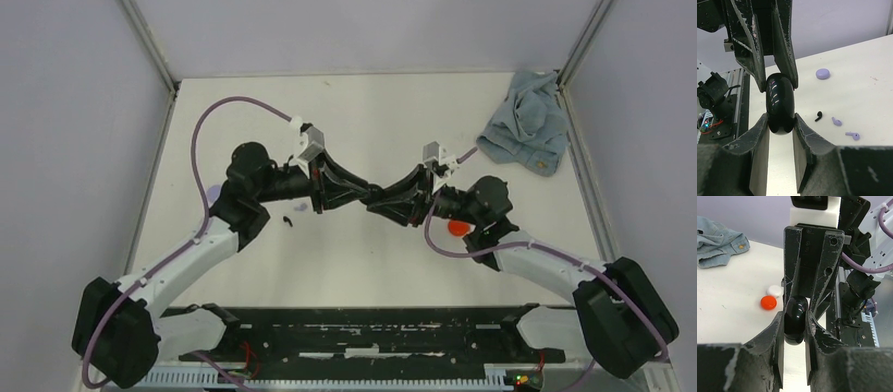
### By how much, and which way, is the glossy black oval charging case at (779, 96) off to the side of the gripper? Reply in plain English.
Roughly 0.001 metres to the left for the glossy black oval charging case at (779, 96).

### Does the end effector need a leftward or rightward shift to align with the tiny black comma-shaped earbud at (818, 116)? Reply in plain English.
I'd say right.

### how far till the fingertips are even with the tiny black comma-shaped earbud at (818, 116)
Reply in plain English.
Roughly 0.164 metres ahead of the tips.

### Estimate the distance from the camera to the glossy black oval charging case at (779, 96). Reply in plain English.
That's 0.107 metres.

